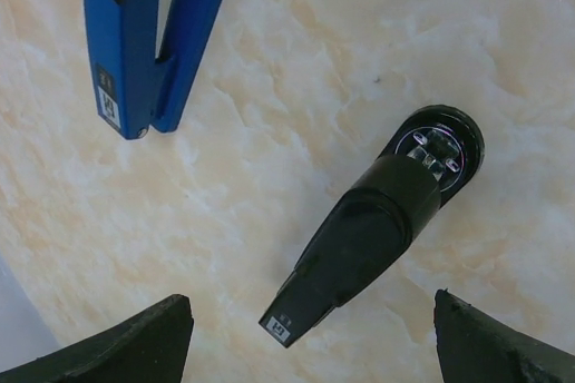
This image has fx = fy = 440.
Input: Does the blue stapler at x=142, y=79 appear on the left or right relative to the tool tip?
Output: left
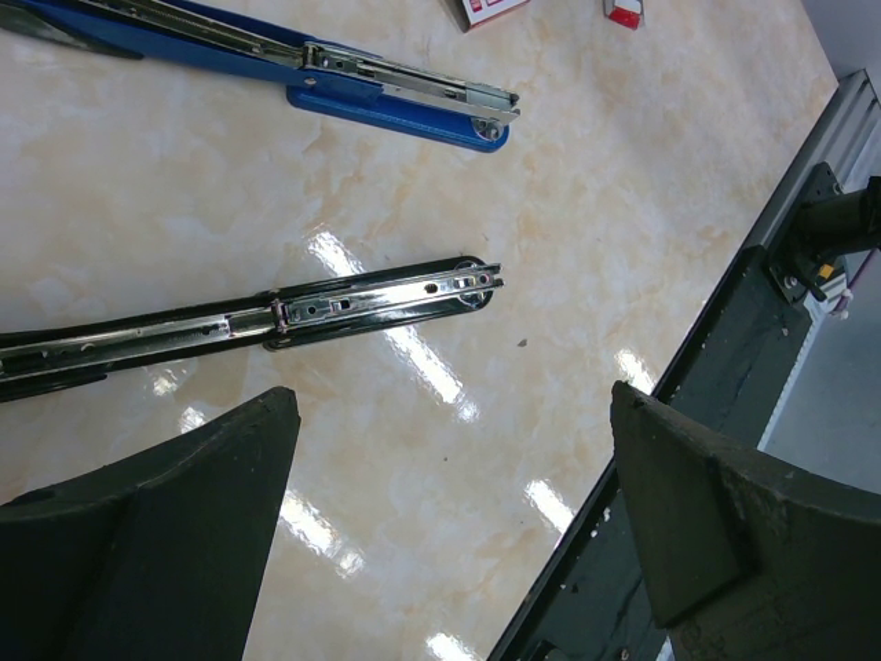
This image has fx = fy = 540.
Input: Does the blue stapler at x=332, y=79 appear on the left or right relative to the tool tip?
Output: left
